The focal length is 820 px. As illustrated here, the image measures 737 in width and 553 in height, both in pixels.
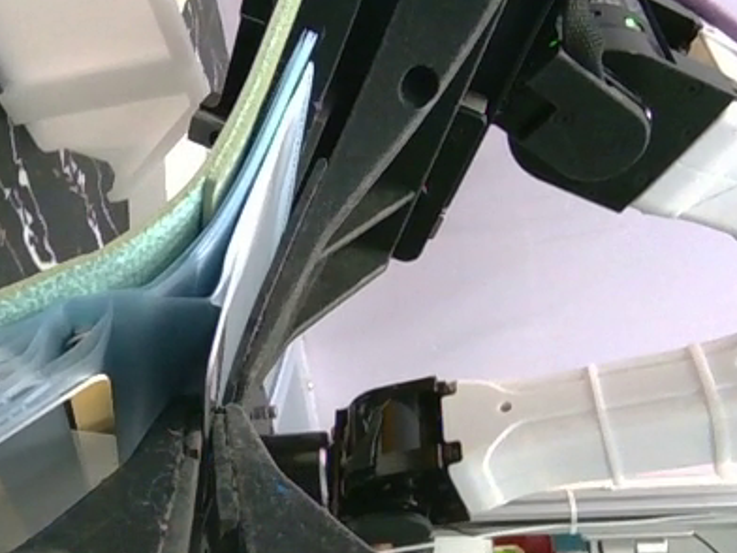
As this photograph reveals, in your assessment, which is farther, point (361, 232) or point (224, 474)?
point (361, 232)

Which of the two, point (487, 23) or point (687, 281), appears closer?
point (487, 23)

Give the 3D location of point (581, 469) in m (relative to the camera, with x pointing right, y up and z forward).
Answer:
(0.114, -0.106, 0.469)

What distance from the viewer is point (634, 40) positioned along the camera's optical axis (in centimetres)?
29.1

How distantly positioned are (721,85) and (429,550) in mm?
300

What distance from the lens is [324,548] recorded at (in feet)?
0.266

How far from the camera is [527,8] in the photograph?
0.713ft

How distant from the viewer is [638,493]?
0.845 metres

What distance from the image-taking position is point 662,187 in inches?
12.68

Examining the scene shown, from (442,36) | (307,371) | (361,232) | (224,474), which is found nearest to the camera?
(224,474)

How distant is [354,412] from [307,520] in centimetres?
43.3

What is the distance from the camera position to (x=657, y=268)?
754 millimetres

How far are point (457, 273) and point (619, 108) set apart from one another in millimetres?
491

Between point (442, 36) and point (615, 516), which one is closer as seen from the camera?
point (442, 36)

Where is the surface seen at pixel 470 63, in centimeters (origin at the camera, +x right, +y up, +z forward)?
(2.3, 5.0, 20.3)

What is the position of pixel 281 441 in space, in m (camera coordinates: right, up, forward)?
(-0.058, -0.107, 0.524)

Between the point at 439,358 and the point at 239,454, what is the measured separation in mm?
708

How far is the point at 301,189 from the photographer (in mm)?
187

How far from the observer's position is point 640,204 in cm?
32.6

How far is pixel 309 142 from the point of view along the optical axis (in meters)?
0.188

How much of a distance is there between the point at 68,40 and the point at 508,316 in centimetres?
57.8

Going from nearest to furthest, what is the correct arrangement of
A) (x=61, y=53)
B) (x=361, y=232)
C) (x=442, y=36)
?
(x=442, y=36) < (x=361, y=232) < (x=61, y=53)

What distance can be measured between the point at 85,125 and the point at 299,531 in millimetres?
236
